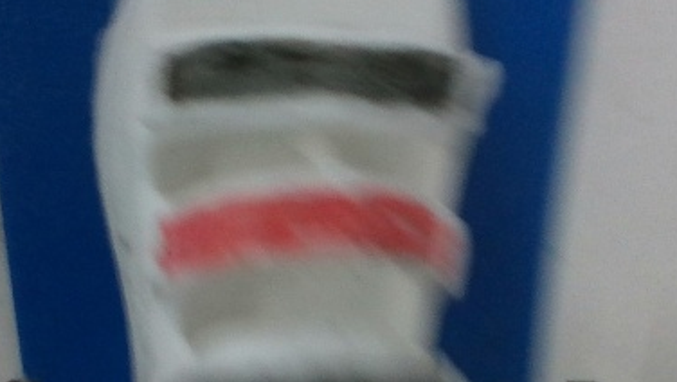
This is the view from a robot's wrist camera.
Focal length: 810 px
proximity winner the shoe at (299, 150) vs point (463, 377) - the shoe at (299, 150)
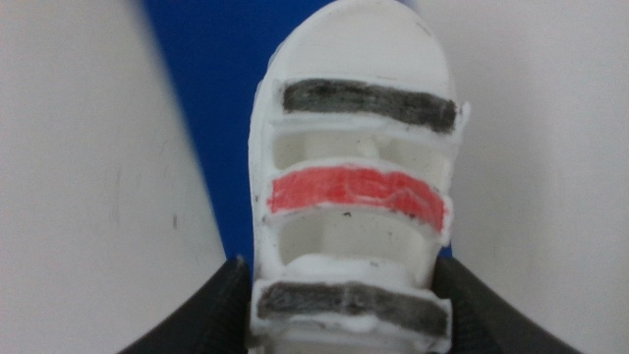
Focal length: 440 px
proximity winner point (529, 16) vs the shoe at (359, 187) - the shoe at (359, 187)
